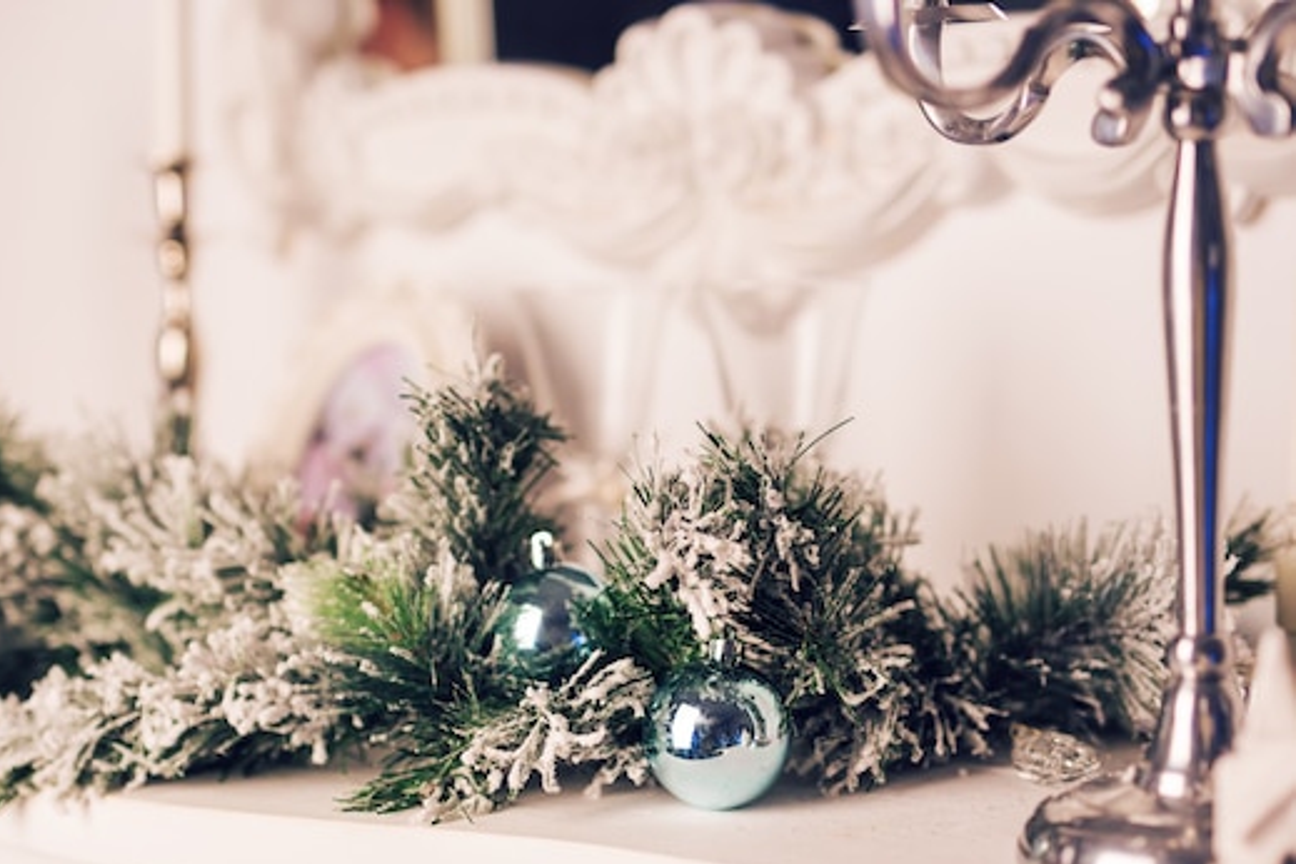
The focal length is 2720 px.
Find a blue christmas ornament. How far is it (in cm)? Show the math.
Pixel: (717, 735)
Edge pixels: (695, 665), (737, 805)
Size in pixels = √((737 − 695)² + (805 − 665)²) = 146 px
Physical size ≈ 5.9 cm
Distance from the camera = focal length × physical size / size in pixels = 2720 × 5.9 / 146 = 109.9 cm
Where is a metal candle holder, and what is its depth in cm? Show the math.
Pixel: (176, 308)
Edge pixels: (173, 161), (178, 453)
Size in pixels = √((178 − 173)² + (453 − 161)²) = 292 px
Physical size ≈ 18.6 cm
Distance from the camera = focal length × physical size / size in pixels = 2720 × 18.6 / 292 = 173.3 cm
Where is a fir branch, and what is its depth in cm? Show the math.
Pixel: (777, 595)
Edge pixels: (645, 470), (945, 752)
Size in pixels = √((945 − 645)² + (752 − 470)²) = 412 px
Physical size ≈ 16.9 cm
Distance from the camera = focal length × physical size / size in pixels = 2720 × 16.9 / 412 = 111.6 cm
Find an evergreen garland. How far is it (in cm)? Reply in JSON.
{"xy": [420, 610], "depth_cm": 113.3}
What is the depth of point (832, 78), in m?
1.391
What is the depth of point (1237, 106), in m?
0.987
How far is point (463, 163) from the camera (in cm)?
155.5
